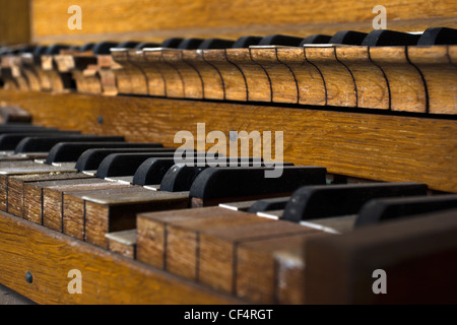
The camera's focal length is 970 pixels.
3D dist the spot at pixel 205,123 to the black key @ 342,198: 8.2 in
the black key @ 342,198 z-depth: 16.8 in
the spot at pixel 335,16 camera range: 23.3 in
